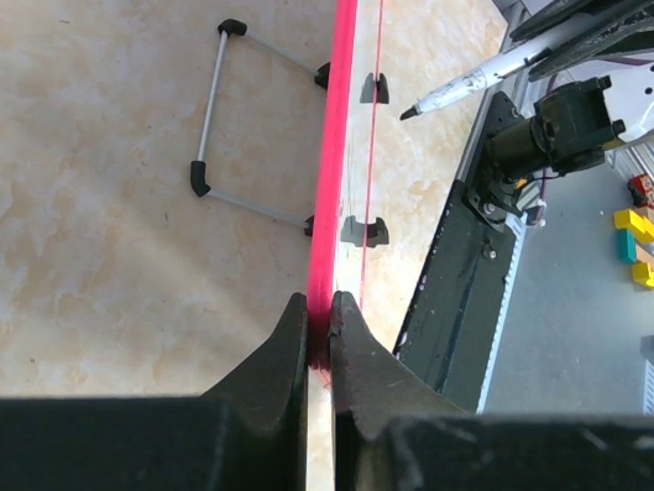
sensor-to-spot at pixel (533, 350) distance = 622 mm.
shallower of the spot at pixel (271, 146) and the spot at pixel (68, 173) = The spot at pixel (68, 173).
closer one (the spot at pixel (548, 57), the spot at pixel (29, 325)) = The spot at pixel (548, 57).
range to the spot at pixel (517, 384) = 588 mm.
